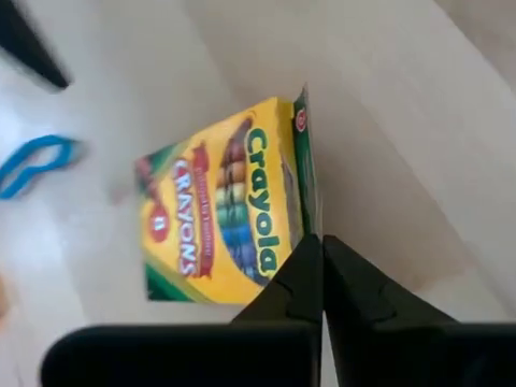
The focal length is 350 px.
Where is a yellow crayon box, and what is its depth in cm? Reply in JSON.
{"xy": [219, 183], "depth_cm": 13.5}
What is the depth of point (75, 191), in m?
0.21
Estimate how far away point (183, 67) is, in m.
0.18
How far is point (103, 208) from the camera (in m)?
0.20
